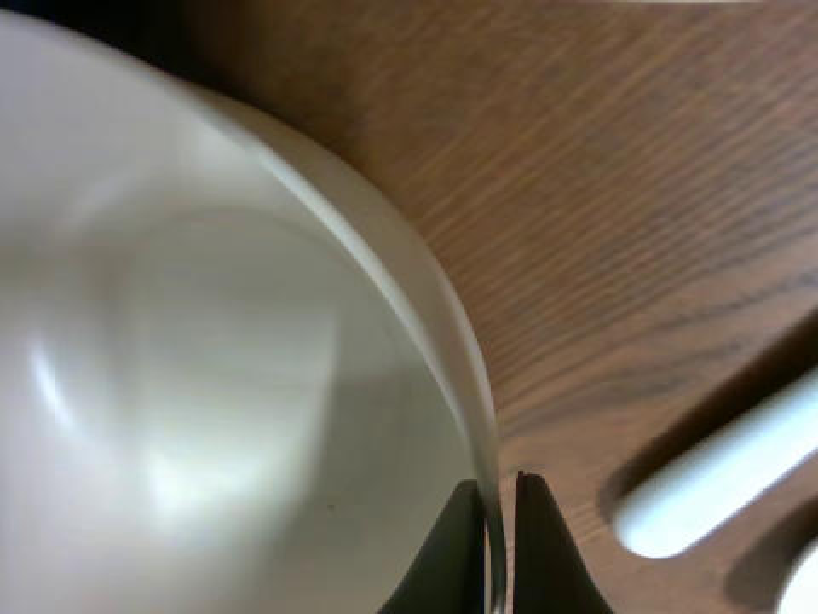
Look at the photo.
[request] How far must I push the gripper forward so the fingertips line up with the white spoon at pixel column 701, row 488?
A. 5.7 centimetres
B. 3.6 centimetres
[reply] B.
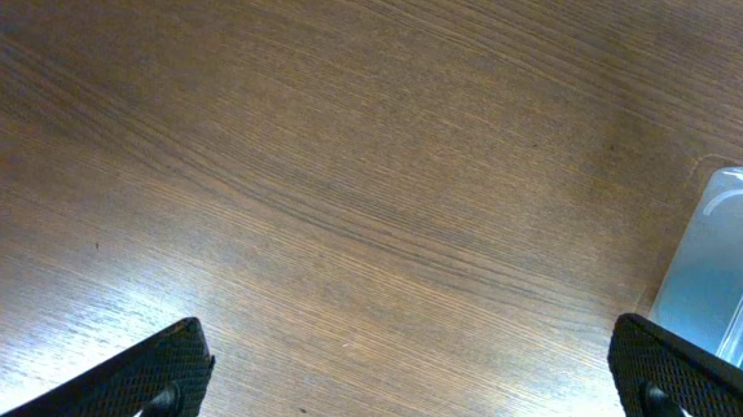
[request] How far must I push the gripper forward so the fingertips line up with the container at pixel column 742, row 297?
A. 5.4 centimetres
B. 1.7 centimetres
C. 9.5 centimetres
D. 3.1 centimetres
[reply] C.
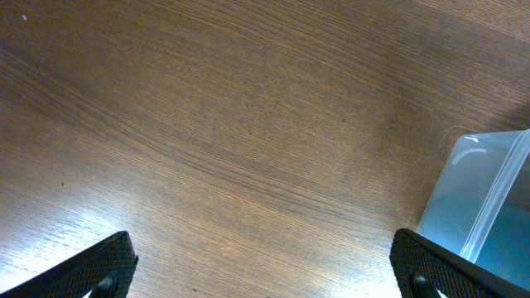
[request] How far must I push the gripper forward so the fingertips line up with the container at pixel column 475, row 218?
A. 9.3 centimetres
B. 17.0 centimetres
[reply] A.
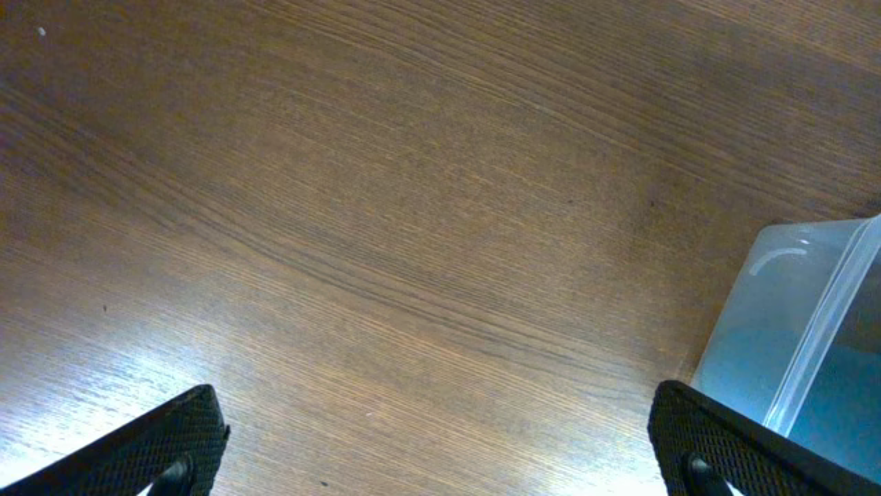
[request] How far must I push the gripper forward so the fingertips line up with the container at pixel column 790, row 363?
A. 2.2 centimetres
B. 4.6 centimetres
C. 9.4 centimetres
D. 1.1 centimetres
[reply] C.
